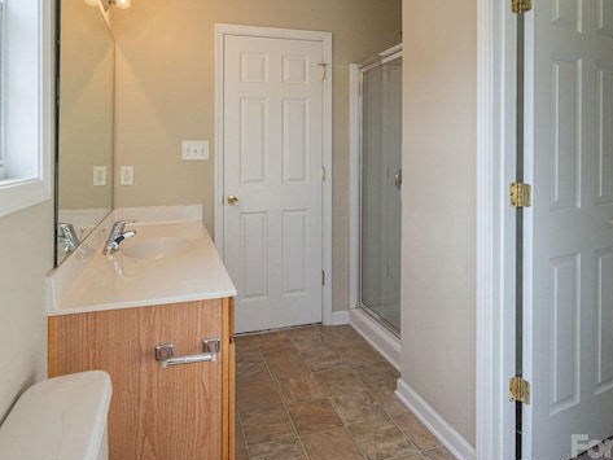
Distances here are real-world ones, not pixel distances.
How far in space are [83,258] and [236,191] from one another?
4.58ft

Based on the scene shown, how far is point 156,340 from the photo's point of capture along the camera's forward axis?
122 centimetres

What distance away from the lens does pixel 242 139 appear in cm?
280

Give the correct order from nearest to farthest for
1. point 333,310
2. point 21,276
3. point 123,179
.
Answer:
point 21,276 < point 123,179 < point 333,310

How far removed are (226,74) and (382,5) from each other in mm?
1288

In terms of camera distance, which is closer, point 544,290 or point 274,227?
point 544,290

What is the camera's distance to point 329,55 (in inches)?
116

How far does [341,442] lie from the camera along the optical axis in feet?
5.73

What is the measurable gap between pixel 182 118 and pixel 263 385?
1.72 metres

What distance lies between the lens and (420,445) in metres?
1.74

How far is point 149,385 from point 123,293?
11.2 inches

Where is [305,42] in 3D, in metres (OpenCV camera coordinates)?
(-0.01, -1.30, 2.89)

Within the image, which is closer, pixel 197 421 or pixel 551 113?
pixel 197 421

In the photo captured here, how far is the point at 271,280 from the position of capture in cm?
295

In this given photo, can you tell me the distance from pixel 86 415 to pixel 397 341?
6.55ft

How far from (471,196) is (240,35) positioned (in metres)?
1.96

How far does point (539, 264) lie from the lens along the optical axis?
1501 mm

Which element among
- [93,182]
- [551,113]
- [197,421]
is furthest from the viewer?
[93,182]

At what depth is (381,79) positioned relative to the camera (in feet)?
9.10

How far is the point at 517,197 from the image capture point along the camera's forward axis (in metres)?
1.48

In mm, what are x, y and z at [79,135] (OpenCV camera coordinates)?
(-849, -354, 1526)

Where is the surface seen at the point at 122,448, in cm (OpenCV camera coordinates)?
(-54, 64, 119)

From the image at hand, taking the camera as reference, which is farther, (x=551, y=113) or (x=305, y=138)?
(x=305, y=138)
